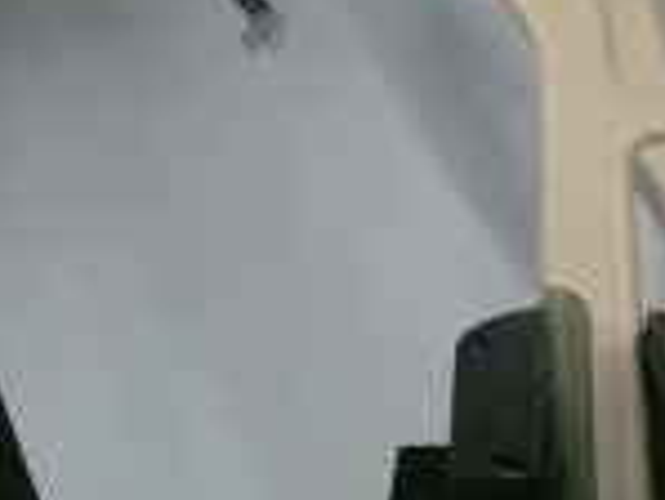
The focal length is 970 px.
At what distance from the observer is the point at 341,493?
0.564ft

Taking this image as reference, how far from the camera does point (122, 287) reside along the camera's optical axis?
0.696 feet

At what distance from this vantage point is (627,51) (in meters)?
0.179

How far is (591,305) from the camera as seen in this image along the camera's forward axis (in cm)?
9.6

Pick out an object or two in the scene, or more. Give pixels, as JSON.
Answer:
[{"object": "hanger", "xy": [577, 91]}]

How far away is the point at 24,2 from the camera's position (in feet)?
0.871

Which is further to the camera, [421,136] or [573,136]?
[421,136]

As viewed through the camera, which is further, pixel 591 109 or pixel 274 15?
pixel 274 15

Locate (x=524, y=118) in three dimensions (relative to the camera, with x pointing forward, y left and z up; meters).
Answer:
(0.192, -0.039, 0.026)

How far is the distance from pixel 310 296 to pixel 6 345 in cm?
6.9

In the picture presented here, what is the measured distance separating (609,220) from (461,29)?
11.7cm

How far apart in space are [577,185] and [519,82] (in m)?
0.099

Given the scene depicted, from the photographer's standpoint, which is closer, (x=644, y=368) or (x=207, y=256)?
(x=644, y=368)

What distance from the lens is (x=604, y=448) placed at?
88mm

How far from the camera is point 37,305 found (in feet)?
0.718

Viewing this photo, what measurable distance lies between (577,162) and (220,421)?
0.348 feet

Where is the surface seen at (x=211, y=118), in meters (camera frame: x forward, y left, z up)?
(0.224, 0.025, 0.028)

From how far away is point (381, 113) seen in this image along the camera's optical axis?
0.206 metres
